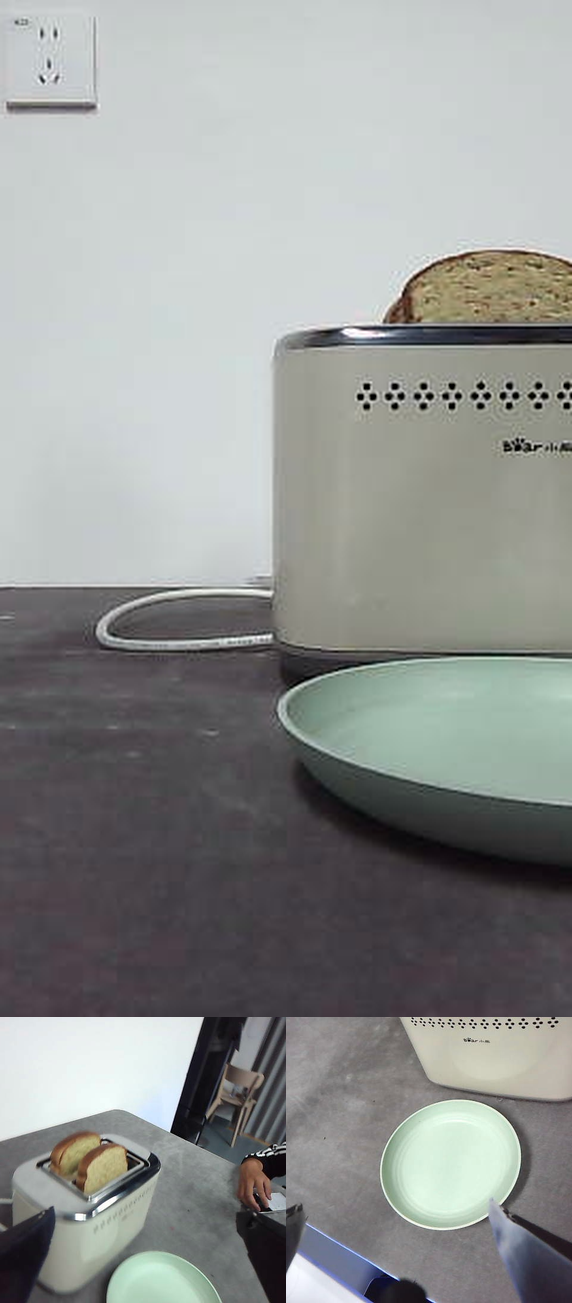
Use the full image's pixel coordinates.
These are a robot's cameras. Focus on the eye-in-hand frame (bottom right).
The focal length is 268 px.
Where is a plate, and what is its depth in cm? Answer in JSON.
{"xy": [451, 1164], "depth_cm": 38.7}
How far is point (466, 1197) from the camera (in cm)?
36.0
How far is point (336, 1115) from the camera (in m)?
0.534
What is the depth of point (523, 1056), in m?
0.306
